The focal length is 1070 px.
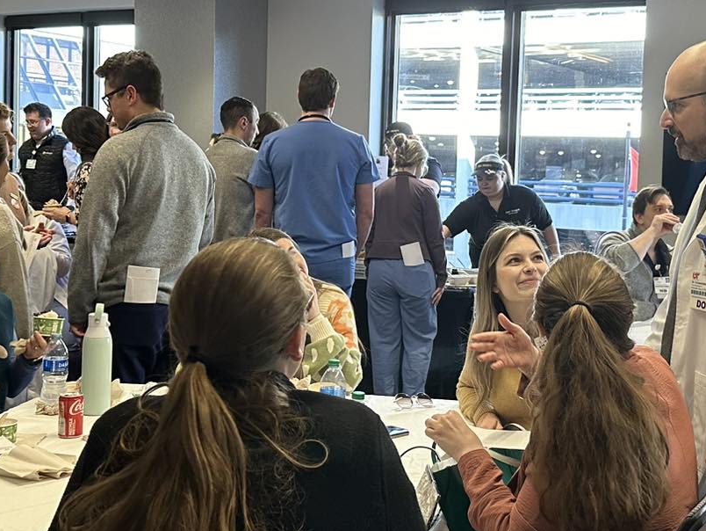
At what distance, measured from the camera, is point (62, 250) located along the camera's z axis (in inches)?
172

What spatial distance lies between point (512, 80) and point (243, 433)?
7181mm

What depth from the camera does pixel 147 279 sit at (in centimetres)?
367

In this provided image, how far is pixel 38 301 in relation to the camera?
4113 mm

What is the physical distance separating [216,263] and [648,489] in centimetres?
77

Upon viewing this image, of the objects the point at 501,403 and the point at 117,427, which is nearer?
the point at 117,427

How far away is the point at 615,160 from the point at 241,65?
295cm

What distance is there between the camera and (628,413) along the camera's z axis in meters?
1.64

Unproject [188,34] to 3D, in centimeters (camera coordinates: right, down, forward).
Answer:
(-126, -176, 826)

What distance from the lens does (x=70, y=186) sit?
494 cm

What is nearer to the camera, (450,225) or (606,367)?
(606,367)

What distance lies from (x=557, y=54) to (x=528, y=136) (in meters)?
0.63

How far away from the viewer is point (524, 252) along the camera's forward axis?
290cm

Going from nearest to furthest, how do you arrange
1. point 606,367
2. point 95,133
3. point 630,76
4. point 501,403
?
point 606,367 → point 501,403 → point 95,133 → point 630,76

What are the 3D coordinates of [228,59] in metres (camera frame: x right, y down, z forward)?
(-0.96, -1.58, 8.29)

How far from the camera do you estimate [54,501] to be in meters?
2.03

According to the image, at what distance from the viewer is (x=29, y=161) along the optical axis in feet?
24.1

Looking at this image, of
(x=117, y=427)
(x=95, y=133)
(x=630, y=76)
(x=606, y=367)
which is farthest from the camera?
(x=630, y=76)

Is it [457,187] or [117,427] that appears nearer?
[117,427]

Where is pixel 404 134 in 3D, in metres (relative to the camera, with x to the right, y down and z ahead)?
(0.29, -0.73, 6.03)

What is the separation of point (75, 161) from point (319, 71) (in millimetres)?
2877

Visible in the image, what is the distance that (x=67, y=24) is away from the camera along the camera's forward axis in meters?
10.3

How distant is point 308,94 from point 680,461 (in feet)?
11.2
